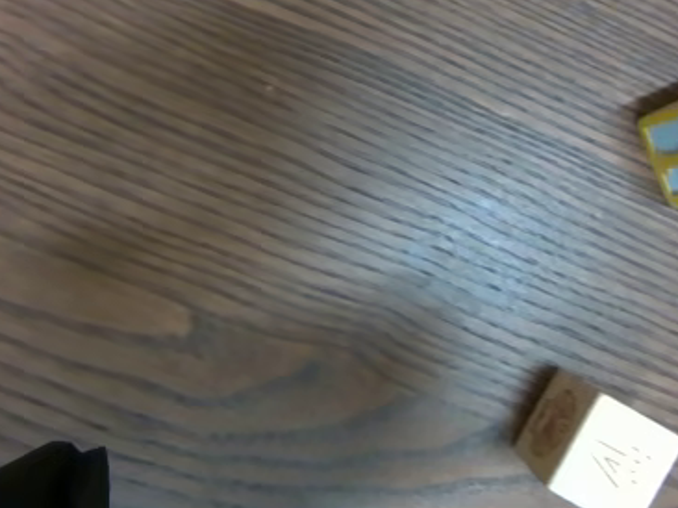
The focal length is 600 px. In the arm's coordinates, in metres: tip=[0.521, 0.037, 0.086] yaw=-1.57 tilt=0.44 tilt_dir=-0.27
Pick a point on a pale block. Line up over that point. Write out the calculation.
Pale block: at (595, 449)
Where the gripper would land: (341, 367)
Gap right in the picture ~ 0.067 m
Gap up in the picture ~ -0.017 m
Picture right, in the arm's axes = (cos(yaw), sin(yaw)) = (cos(-1.57), sin(-1.57)) = (0.001, -1.000)
Picture up, in the arm's axes = (-sin(yaw), cos(yaw)) = (1.000, 0.001)
Move = gap right * picture right + gap up * picture up = 0.067 * (0.001, -1.000) + (-0.017) * (1.000, 0.001) = (-0.017, -0.067) m
Goal = tip + move = (0.521, 0.037) + (-0.017, -0.067) = (0.504, -0.030) m
Distance to move = sqrt((-0.017)**2 + (-0.067)**2) = 0.069 m
Lined up already (within 0.02 m)? 0.069 >= 0.02, so no
